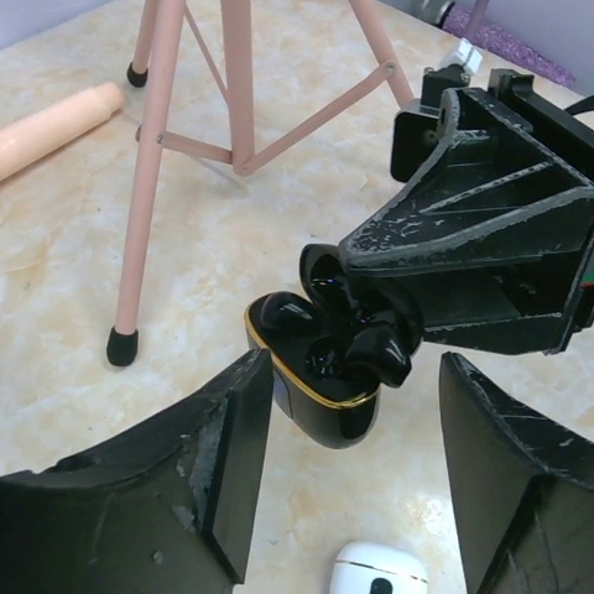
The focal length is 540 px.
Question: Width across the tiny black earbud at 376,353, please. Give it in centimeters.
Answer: around 1.7 centimeters

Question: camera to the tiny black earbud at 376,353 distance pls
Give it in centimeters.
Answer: around 14.3 centimeters

